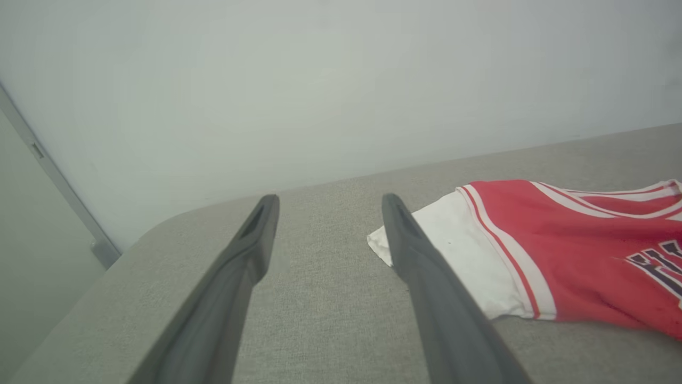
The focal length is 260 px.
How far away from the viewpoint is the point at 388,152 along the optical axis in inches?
23.64

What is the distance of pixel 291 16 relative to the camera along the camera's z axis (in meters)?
0.475

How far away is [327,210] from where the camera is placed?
36.4 cm

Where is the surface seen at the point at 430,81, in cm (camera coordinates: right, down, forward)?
(18.9, -21.2, 52.7)

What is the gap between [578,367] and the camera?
15.4 cm

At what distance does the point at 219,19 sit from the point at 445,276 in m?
0.584

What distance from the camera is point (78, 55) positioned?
498mm

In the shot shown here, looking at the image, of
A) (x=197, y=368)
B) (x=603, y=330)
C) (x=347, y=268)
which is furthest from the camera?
(x=347, y=268)

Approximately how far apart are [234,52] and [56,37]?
1.198 ft

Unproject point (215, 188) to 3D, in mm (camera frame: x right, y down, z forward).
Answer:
(-305, 10, 646)

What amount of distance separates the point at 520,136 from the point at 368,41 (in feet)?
1.328

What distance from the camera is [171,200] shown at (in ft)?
2.175

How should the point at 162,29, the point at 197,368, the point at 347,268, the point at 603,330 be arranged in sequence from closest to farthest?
the point at 197,368 < the point at 603,330 < the point at 347,268 < the point at 162,29

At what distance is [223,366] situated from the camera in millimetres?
61

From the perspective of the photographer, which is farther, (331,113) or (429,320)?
(331,113)

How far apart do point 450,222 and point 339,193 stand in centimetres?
17.7

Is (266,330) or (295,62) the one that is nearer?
(266,330)

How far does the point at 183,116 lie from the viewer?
56.1 cm

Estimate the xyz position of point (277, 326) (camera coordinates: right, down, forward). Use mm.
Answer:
(-52, 122, 221)

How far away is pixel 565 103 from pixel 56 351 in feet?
3.026

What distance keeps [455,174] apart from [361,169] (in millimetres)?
262

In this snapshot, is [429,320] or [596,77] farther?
[596,77]

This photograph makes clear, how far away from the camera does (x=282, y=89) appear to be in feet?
1.755
